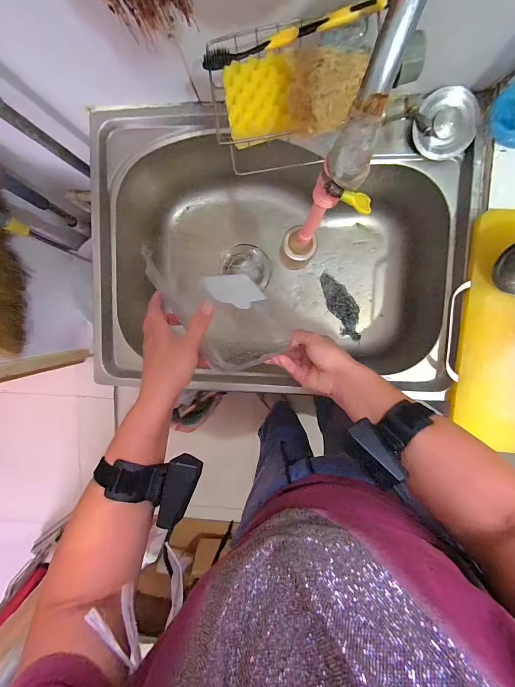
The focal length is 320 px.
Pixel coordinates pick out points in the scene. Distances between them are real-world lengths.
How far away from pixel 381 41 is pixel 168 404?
32.3cm

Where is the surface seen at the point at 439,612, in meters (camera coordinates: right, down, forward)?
(0.111, 0.163, 0.193)

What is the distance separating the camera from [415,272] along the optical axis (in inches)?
22.14

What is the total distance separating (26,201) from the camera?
82.6 cm

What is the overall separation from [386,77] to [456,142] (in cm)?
36.0

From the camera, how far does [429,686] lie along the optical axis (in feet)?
0.552

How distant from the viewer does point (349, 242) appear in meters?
0.649

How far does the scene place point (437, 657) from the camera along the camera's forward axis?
0.176 m

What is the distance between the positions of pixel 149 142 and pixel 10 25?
19.1 centimetres

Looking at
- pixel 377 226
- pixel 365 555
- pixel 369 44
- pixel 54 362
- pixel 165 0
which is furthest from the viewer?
pixel 54 362

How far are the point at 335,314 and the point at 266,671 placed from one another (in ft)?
1.786

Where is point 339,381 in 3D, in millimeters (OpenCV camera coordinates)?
(101, 47, 395)

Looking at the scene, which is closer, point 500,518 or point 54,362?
point 500,518

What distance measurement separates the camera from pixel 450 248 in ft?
1.575

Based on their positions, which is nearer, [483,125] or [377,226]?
[483,125]

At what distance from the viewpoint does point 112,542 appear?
29.9cm

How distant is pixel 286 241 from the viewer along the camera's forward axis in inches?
15.06

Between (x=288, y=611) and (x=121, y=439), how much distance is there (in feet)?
0.687

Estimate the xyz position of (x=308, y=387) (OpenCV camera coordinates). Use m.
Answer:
(0.070, 0.060, 0.432)

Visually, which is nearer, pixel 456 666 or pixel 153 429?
pixel 456 666

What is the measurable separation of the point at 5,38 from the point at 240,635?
64.9 cm

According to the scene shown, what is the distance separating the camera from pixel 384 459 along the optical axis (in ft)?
1.057

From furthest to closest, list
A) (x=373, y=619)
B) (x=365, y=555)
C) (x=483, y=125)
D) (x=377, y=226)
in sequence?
(x=377, y=226), (x=483, y=125), (x=365, y=555), (x=373, y=619)
